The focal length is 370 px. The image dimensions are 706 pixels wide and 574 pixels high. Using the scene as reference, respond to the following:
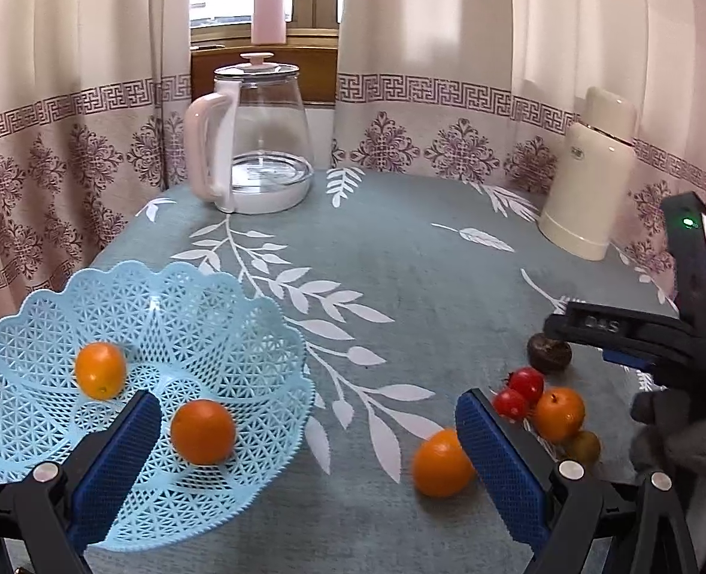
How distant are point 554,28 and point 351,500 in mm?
801

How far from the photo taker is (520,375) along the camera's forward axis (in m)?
0.25

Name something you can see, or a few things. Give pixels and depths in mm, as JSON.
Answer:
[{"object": "blue basket", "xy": [27, 318], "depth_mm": 182}, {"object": "loose orange", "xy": [441, 465], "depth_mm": 183}, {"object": "tablecloth", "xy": [399, 270], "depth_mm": 381}]

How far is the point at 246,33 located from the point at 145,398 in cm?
80.0

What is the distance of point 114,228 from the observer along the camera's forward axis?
2.057ft

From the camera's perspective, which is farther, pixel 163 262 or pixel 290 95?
pixel 290 95

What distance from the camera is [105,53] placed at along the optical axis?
438 millimetres

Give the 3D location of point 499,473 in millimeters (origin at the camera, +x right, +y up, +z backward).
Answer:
(40, -49, -84)

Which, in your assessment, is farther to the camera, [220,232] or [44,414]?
[220,232]

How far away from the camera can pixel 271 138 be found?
1.477ft

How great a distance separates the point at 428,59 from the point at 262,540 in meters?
0.70

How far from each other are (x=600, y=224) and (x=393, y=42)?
0.44 meters

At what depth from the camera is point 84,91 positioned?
0.47m

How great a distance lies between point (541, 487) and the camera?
67mm

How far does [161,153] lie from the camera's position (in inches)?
23.58

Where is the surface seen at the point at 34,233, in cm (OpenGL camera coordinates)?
(-67.8, 11.9, -56.8)

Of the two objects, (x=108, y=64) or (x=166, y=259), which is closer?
(x=166, y=259)

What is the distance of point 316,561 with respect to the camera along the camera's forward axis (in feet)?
0.50
